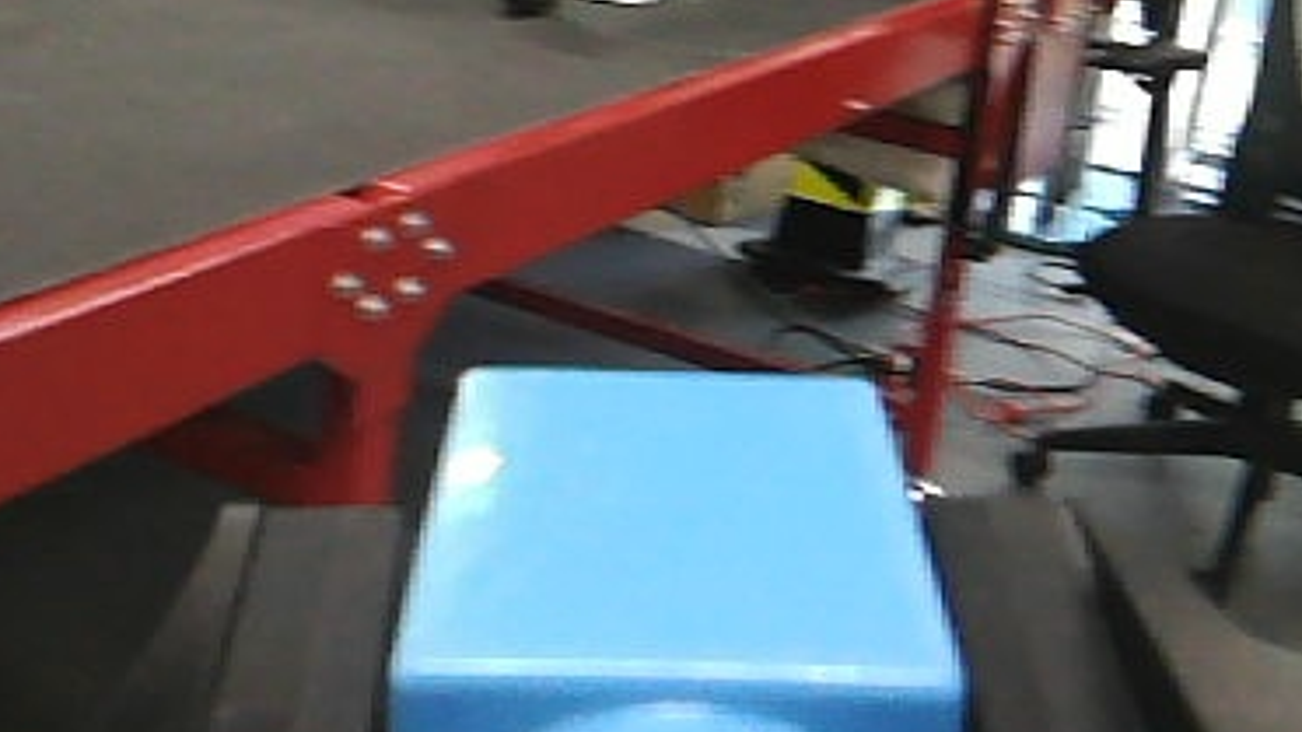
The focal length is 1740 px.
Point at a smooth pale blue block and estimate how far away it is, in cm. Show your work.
Pixel: (638, 534)
Edges: (403, 620), (948, 631)
Apparent size = sqrt((948 - 403)^2 + (631 - 620)^2) = 545 px
Real size: about 3.0 cm
Distance from the camera = focal length * real size / apparent size = 1740 * 3.0 / 545 = 9.6 cm
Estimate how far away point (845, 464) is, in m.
0.112
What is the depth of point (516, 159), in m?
1.284
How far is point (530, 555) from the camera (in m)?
0.100
